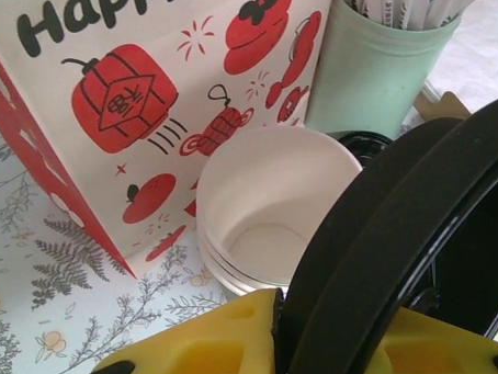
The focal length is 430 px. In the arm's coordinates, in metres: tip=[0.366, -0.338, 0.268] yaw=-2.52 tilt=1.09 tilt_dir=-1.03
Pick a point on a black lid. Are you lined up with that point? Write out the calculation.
Black lid: pixel (445, 222)
Spot straight below the gripper: (313, 312)
Gap right in the image: about 0.011 m
Gap up in the image: about 0.000 m
Image right, in the arm's axes = (cos(yaw), sin(yaw)) = (cos(-2.52), sin(-2.52)) = (-0.813, -0.582)
Image up, in the arm's axes = (-sin(yaw), cos(yaw)) = (0.582, -0.813)
Move = gap right * image right + gap up * image up = 0.011 * (-0.813, -0.582) + 0.000 * (0.582, -0.813) = (-0.009, -0.006) m
Goal = tip + move = (0.366, -0.338) + (-0.009, -0.006) = (0.357, -0.344) m
Length of the move = sqrt((-0.009)^2 + (-0.006)^2) = 0.011 m
Lined up (within 0.02 m)? 0.011 < 0.02, so yes
